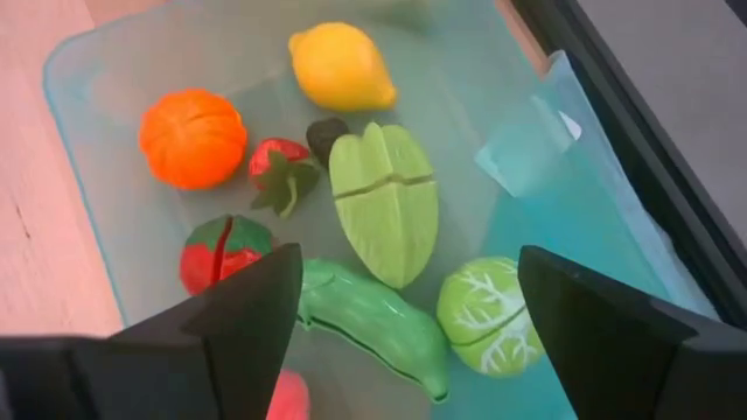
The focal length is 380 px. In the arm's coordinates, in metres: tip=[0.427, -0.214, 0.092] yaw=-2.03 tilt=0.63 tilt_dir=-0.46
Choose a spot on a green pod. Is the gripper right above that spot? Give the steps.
Green pod: at (348, 305)
Going straight down, the gripper lands at: (394, 288)
Gap right in the image: about -0.022 m
Gap up in the image: about -0.008 m
Image right, in the arm's axes = (cos(yaw), sin(yaw)) = (cos(-2.03), sin(-2.03)) = (-0.443, -0.896)
Image up, in the arm's axes = (-sin(yaw), cos(yaw)) = (0.896, -0.443)
Move = gap right * image right + gap up * image up = -0.022 * (-0.443, -0.896) + (-0.008) * (0.896, -0.443) = (0.003, 0.023) m
New position = tip + move = (0.427, -0.214) + (0.003, 0.023) = (0.430, -0.191) m
Distance to move = sqrt(0.003^2 + 0.023^2) = 0.023 m
Lined up (within 0.02 m)? 0.023 >= 0.02, so no
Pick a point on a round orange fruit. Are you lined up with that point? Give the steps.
Round orange fruit: at (193, 132)
Going straight down, the gripper lands at: (394, 288)
Gap right in the image: about -0.097 m
Gap up in the image: about 0.072 m
Image right, in the arm's axes = (cos(yaw), sin(yaw)) = (cos(-2.03), sin(-2.03)) = (-0.443, -0.896)
Image up, in the arm's axes = (-sin(yaw), cos(yaw)) = (0.896, -0.443)
Move = gap right * image right + gap up * image up = -0.097 * (-0.443, -0.896) + 0.072 * (0.896, -0.443) = (0.107, 0.055) m
New position = tip + move = (0.427, -0.214) + (0.107, 0.055) = (0.534, -0.159) m
Distance to move = sqrt(0.107^2 + 0.055^2) = 0.120 m
Lined up (within 0.02 m)? 0.120 >= 0.02, so no
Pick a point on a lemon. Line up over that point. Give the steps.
Lemon: at (335, 56)
Going straight down, the gripper lands at: (394, 288)
Gap right in the image: about -0.029 m
Gap up in the image: about 0.112 m
Image right, in the arm's axes = (cos(yaw), sin(yaw)) = (cos(-2.03), sin(-2.03)) = (-0.443, -0.896)
Image up, in the arm's axes = (-sin(yaw), cos(yaw)) = (0.896, -0.443)
Move = gap right * image right + gap up * image up = -0.029 * (-0.443, -0.896) + 0.112 * (0.896, -0.443) = (0.113, -0.024) m
New position = tip + move = (0.427, -0.214) + (0.113, -0.024) = (0.540, -0.238) m
Distance to move = sqrt(0.113^2 + (-0.024)^2) = 0.116 m
Lined up before the move (within 0.02 m)? 0.116 >= 0.02, so no
